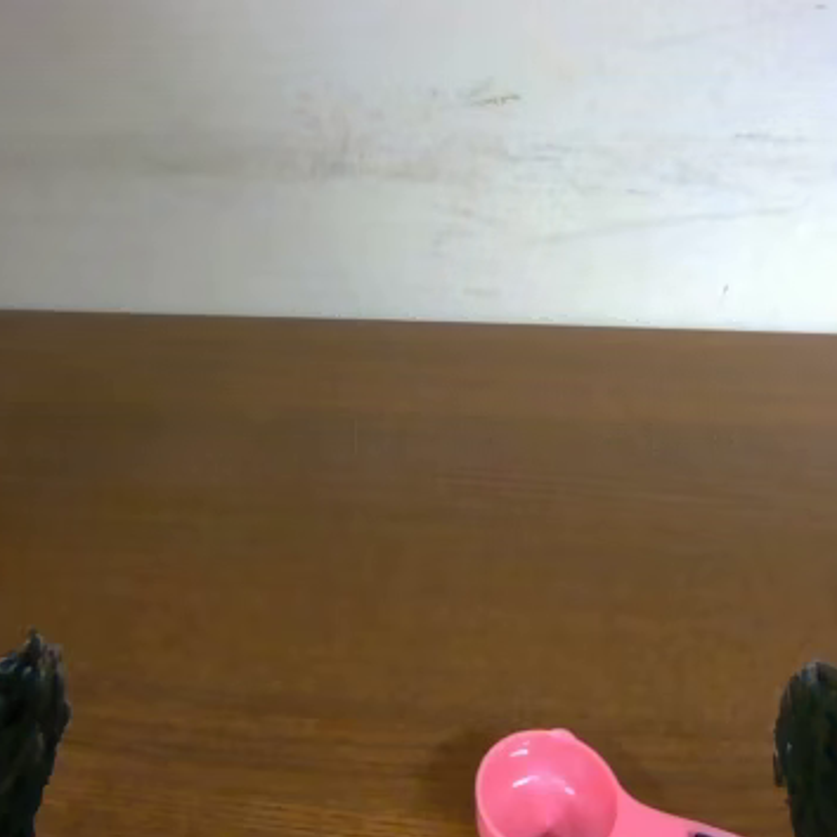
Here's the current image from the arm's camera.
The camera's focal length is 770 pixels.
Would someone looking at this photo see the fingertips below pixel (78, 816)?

Nope.

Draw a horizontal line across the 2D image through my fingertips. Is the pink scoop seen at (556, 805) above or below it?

Below.

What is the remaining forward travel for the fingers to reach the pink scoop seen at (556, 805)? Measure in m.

~0.102 m.

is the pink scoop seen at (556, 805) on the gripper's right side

Yep.

